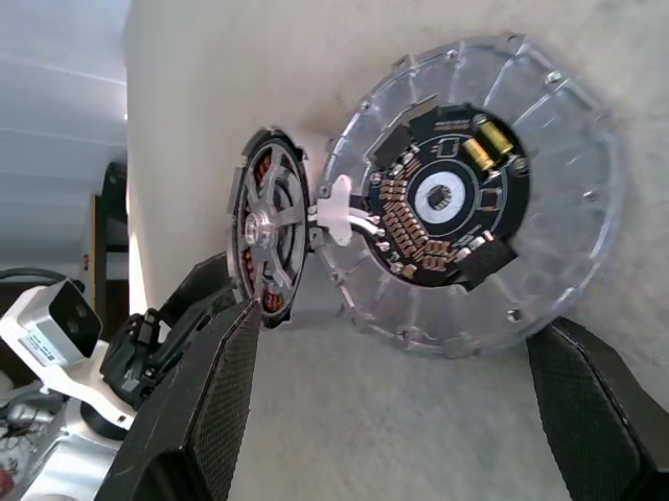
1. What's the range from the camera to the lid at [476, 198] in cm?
10.0
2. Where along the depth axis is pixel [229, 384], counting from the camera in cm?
7.6
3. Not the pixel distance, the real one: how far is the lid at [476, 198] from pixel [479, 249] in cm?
1.4
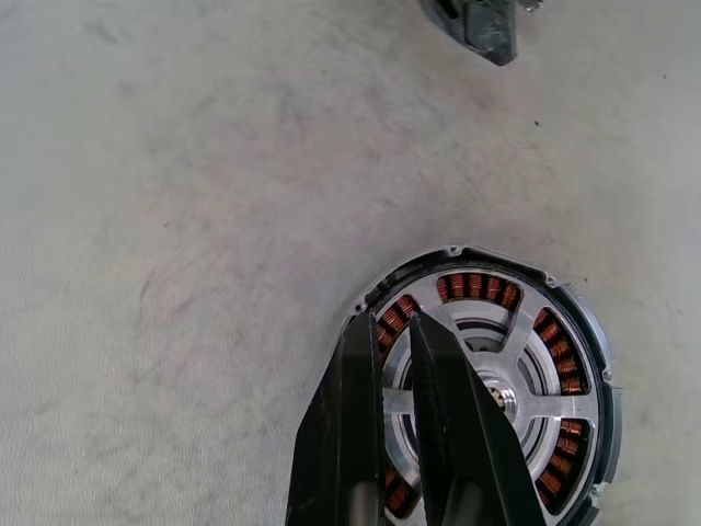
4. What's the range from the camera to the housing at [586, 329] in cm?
12.9
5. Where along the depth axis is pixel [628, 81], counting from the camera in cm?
20.0
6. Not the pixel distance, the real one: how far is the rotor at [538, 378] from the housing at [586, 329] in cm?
2.1
